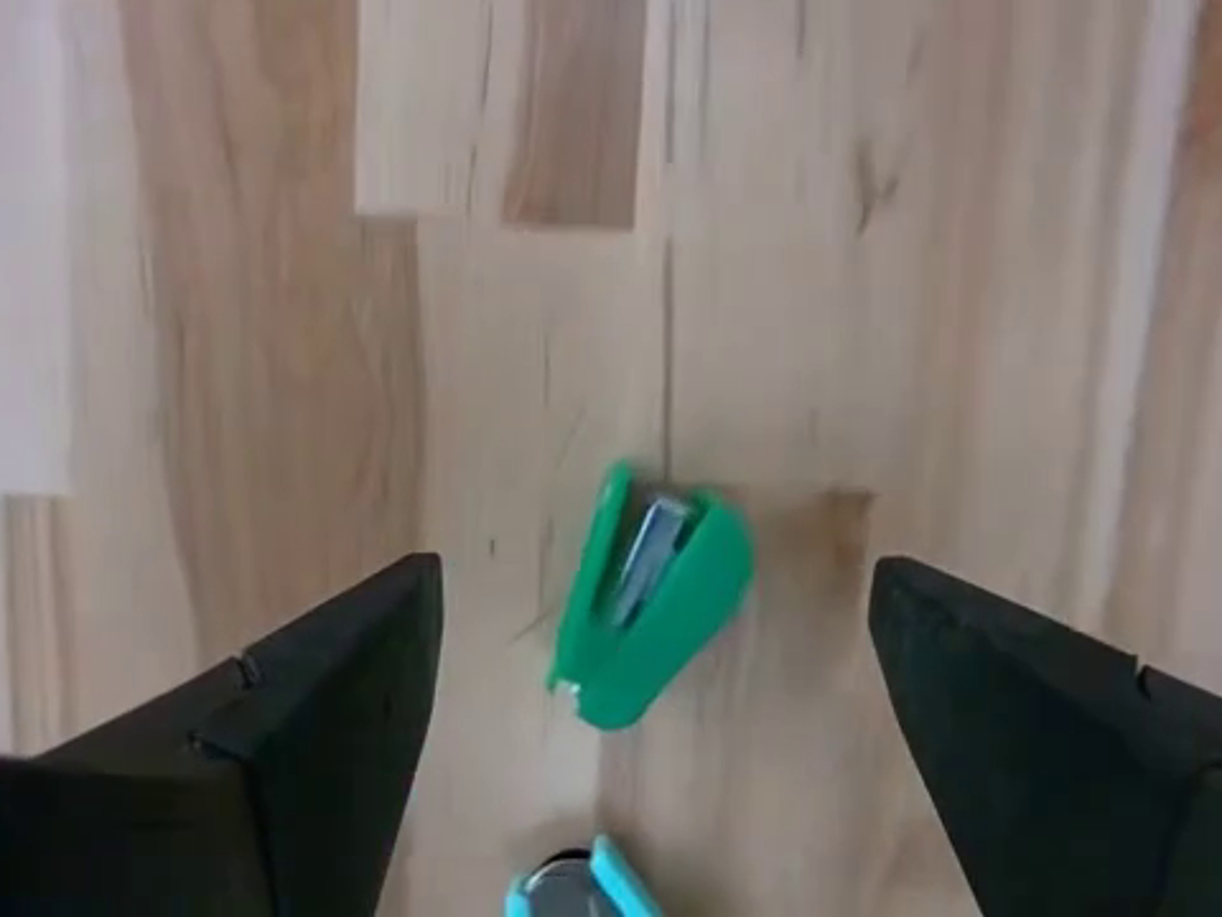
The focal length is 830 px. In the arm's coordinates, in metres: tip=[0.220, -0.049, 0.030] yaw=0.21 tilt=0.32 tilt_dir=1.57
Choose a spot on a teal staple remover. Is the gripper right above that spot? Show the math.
Teal staple remover: at (668, 559)
Spot straight below the gripper: (635, 571)
Offset right in the picture ≈ 0.006 m
Offset up in the picture ≈ 0.002 m
Picture right, in the arm's axes = (cos(yaw), sin(yaw)) = (cos(0.21), sin(0.21)) = (0.978, 0.208)
Picture up, in the arm's axes = (-sin(yaw), cos(yaw)) = (-0.208, 0.978)
Move = offset right × picture right + offset up × picture up = 0.006 × (0.978, 0.208) + 0.002 × (-0.208, 0.978) = (0.005, 0.003) m
Goal = tip + move = (0.220, -0.049) + (0.005, 0.003) = (0.225, -0.046) m
Distance to move = √(0.005² + 0.003²) = 0.006 m
Lined up (within 0.02 m)? 0.006 < 0.02, so yes
